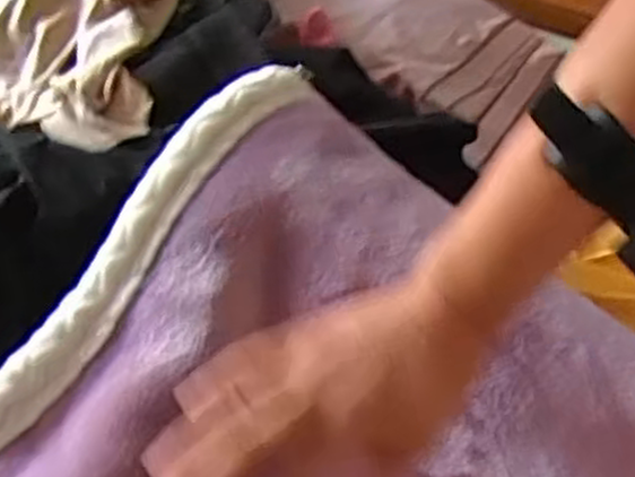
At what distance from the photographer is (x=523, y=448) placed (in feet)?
1.528

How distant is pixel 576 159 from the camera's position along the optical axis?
1.321 ft

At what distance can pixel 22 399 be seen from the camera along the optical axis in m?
0.540

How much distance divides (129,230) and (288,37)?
318mm

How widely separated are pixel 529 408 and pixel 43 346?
0.285m

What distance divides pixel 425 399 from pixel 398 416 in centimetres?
1.5

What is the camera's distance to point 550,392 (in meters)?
0.470

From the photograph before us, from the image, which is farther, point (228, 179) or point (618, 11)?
point (228, 179)

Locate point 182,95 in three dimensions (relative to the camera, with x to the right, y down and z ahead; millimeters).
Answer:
(-103, -112, 705)

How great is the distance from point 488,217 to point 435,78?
0.427 m

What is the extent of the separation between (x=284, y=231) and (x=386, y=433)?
15.2cm

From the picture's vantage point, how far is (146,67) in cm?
70.9

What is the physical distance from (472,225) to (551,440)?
0.422 feet

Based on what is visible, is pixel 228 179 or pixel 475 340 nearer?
pixel 475 340

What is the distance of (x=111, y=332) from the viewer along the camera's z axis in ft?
1.785

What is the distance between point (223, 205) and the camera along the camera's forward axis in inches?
21.16

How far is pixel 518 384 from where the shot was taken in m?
0.475

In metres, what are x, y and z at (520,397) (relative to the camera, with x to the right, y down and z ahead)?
(0.110, 0.085, 0.473)

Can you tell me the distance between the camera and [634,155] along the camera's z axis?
39.6 centimetres

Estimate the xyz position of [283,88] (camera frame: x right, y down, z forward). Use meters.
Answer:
(-0.022, -0.100, 0.591)
